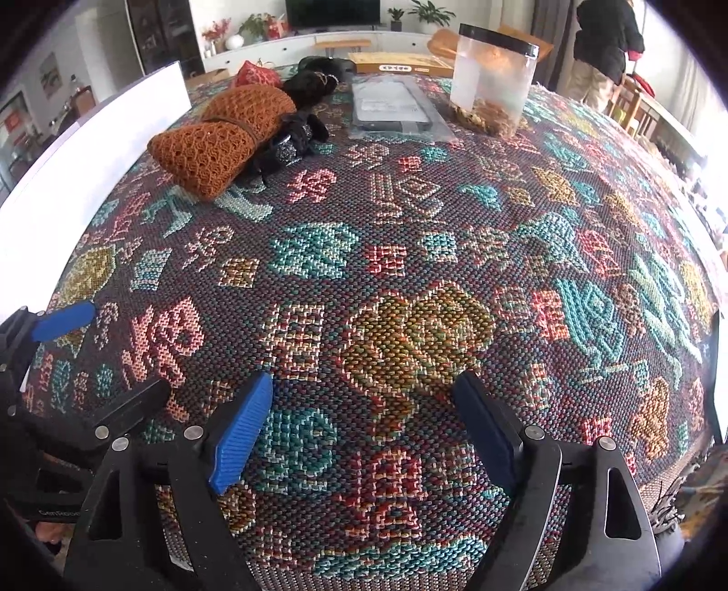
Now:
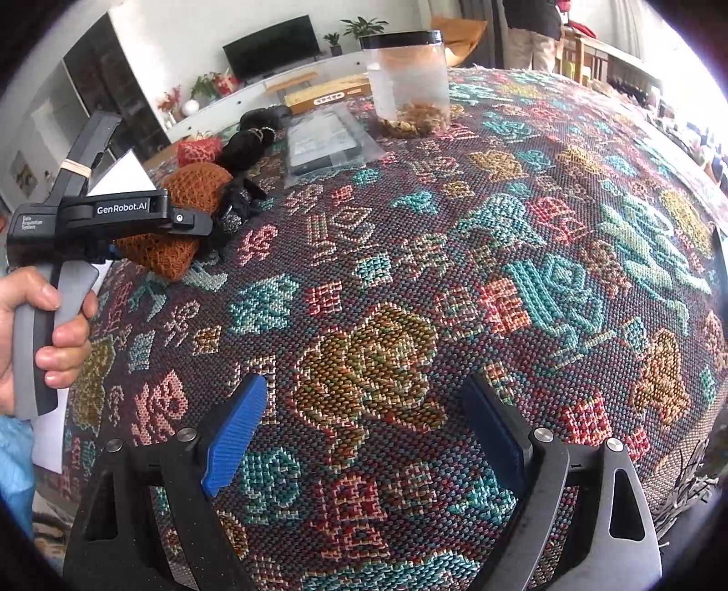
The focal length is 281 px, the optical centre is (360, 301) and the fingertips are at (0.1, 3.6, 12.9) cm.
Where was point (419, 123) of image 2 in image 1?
[489, 122]
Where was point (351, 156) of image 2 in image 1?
[421, 129]
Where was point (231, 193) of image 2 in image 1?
[292, 125]
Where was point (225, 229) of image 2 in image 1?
[278, 156]
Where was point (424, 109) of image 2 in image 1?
[495, 110]
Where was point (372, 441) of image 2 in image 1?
[421, 417]
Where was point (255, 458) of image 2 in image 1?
[283, 416]
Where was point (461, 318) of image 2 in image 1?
[517, 315]
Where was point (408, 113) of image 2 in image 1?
[479, 109]
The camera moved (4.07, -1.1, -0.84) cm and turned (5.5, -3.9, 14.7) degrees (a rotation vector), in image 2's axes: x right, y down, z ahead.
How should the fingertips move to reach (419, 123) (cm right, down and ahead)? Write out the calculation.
Match in image 1: (489, 122)
Lens distortion: too large to triangulate
Depth by eye ≈ 24.5 cm
Right of the camera ≈ 6.1 cm
Down from the camera ≈ -18.4 cm
Offset = (right, down, depth) − fingertips = (6.1, -18.4, 24.5) − (0.1, 3.6, 12.9) = (6.0, -22.0, 11.6) cm
Between the fingers? no
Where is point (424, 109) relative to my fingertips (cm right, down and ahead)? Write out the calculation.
Match in image 1: (495, 110)
Lens distortion: too large to triangulate
Depth by eye ≈ 23.2 cm
Right of the camera ≈ 6.6 cm
Down from the camera ≈ -19.5 cm
Offset = (right, down, depth) − fingertips = (6.6, -19.5, 23.2) − (0.1, 3.6, 12.9) = (6.5, -23.1, 10.3) cm
Between the fingers? no
